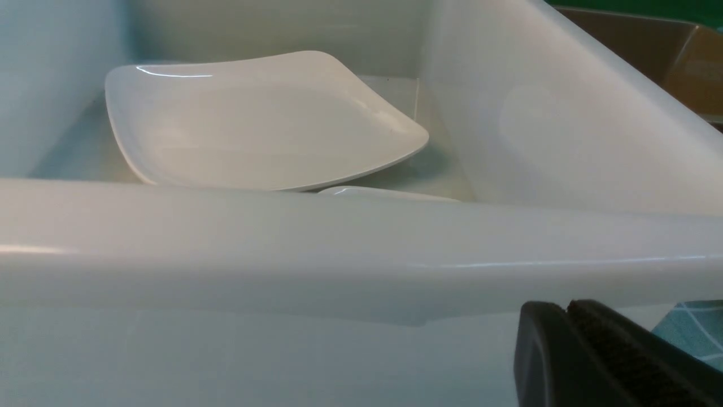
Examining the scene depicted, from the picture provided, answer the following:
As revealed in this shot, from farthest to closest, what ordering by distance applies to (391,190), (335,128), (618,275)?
(335,128) → (391,190) → (618,275)

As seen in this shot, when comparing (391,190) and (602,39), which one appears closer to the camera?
(391,190)

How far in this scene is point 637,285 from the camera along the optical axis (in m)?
0.135

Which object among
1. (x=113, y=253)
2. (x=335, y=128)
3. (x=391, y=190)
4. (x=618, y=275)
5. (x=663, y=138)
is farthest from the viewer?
(x=335, y=128)

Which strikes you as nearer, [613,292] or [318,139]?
[613,292]

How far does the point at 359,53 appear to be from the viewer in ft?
1.928

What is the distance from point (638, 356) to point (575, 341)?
1.1cm

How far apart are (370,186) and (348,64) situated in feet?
0.800

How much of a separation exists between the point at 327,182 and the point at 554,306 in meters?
0.287

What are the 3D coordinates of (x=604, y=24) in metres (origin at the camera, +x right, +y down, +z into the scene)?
(0.279, -0.215, 0.594)

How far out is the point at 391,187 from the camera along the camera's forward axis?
405 millimetres

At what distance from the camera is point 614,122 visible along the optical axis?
241 millimetres

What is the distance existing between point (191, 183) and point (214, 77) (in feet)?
0.656

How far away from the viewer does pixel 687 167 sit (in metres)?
0.194

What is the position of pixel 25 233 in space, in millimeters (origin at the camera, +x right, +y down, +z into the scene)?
(-74, 5, 112)

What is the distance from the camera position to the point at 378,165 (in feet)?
1.368

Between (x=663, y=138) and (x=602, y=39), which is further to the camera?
(x=602, y=39)

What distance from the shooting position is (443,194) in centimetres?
40.3

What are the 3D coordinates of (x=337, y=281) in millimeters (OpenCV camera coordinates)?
(-6, 16, 117)

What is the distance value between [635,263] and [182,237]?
0.111 metres

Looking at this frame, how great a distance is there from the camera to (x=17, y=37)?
363 mm

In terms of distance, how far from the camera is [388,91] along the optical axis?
22.22 inches

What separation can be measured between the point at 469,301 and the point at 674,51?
2.084 feet
